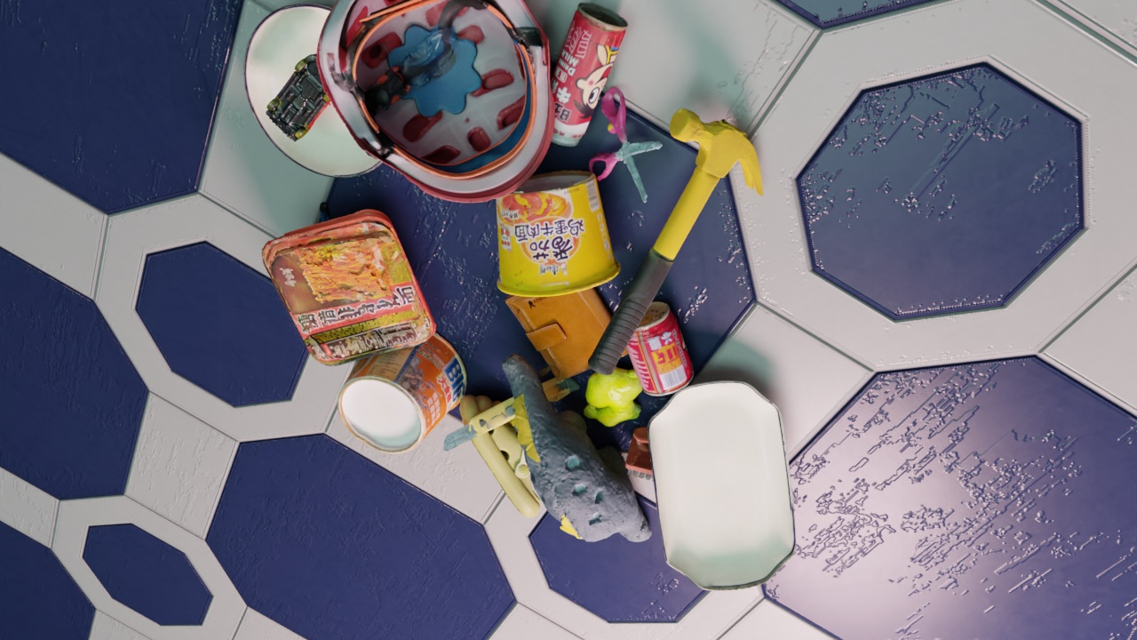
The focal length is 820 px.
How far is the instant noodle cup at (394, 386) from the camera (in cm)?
106.6
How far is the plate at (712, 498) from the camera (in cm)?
98.7
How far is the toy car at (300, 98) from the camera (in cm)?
88.4
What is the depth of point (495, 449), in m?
1.058
